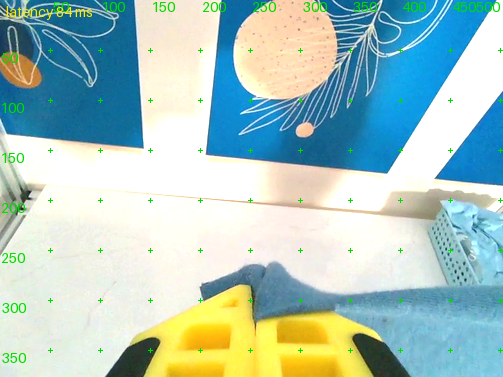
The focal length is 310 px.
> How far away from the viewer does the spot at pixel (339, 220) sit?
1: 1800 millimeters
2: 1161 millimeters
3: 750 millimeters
3
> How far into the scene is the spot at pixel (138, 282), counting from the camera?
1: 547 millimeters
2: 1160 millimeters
1
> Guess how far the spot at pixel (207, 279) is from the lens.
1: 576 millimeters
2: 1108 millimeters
1
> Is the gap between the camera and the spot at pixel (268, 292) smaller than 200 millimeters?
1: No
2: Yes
2
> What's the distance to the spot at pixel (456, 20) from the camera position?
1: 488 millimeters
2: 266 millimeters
1
